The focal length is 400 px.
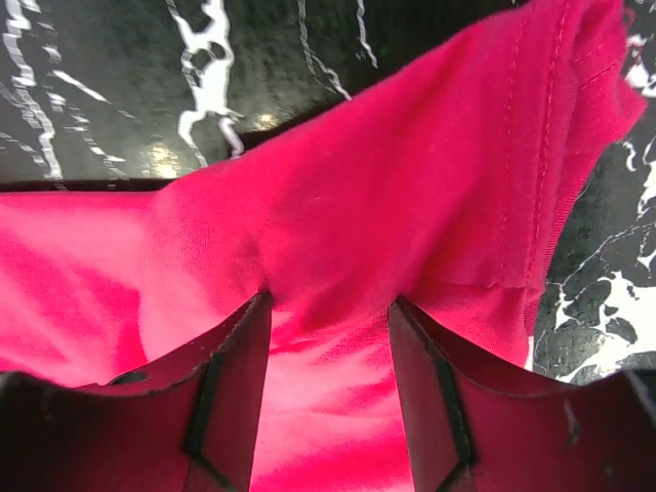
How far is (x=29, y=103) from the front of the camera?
143 millimetres

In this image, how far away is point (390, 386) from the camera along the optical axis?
6.27 inches

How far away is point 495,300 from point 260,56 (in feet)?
0.349

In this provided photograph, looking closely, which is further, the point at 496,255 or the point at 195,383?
the point at 496,255

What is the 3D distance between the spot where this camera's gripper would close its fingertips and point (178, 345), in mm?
62

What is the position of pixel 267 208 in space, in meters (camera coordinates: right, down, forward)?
(-0.021, -0.013, 0.128)

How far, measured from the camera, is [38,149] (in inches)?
6.00

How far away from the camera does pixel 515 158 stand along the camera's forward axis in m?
0.112

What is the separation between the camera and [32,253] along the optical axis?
0.539 ft

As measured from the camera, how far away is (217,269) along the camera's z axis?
0.448 ft

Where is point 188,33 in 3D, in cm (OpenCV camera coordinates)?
(-4.4, -6.6, 12.0)

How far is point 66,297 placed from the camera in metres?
0.171

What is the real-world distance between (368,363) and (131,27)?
13.8cm

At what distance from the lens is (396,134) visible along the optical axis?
0.377 ft

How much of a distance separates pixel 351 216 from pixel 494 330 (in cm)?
6.2

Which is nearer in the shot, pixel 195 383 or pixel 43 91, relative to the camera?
pixel 195 383

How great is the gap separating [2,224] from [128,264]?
0.054 m

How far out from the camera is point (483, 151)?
0.113m

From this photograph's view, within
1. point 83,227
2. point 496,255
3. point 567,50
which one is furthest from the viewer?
point 83,227

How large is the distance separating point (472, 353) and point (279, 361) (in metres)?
0.081

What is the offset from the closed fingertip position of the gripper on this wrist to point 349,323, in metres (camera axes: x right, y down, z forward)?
(0.008, 0.006, -0.008)

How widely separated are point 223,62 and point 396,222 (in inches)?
2.86

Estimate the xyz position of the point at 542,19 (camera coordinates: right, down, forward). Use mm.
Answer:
(51, -56, 96)

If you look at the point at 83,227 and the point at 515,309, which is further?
the point at 83,227

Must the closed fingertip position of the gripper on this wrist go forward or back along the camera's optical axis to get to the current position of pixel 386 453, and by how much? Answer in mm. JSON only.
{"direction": "forward", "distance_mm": 28}

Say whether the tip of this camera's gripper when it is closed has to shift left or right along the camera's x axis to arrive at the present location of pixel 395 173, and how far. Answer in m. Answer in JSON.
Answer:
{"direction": "right", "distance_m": 0.021}

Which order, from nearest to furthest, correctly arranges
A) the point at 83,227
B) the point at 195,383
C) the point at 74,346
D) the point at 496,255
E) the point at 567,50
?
the point at 195,383, the point at 567,50, the point at 496,255, the point at 83,227, the point at 74,346
